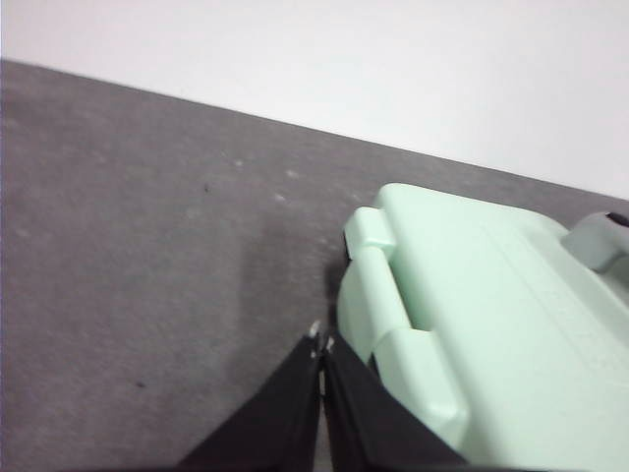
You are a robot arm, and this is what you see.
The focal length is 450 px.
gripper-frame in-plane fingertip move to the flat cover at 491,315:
Right: 0.086 m, then down: 0.047 m.
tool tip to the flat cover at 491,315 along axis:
0.096 m.
